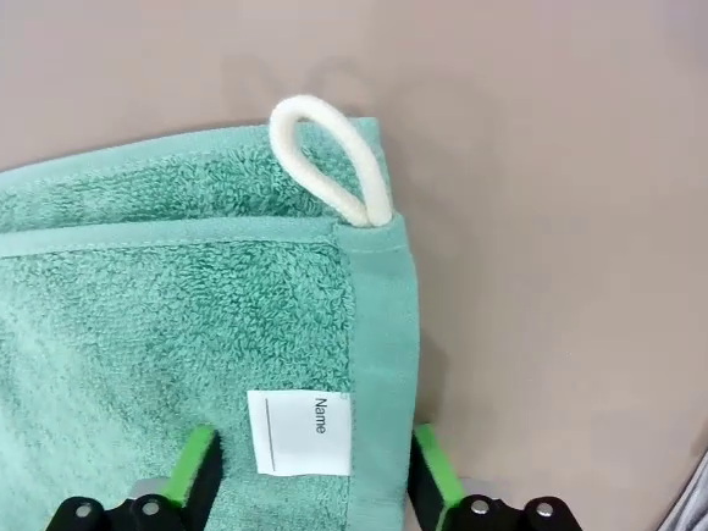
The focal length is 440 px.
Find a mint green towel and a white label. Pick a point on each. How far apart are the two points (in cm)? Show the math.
Mint green towel: pixel (117, 289), depth ~ 11.9 cm
White label: pixel (302, 427), depth ~ 13.1 cm
Difference in the image plane ~ 6.8 cm
Depth difference = 13.1 - 11.9 = 1.2 cm
Total distance = sqrt(difference in the image plane**2 + depth difference**2) = sqrt(6.8**2 + 1.2**2) = 6.9 cm
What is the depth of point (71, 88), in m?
0.10
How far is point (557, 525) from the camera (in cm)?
8.0
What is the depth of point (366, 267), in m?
0.11
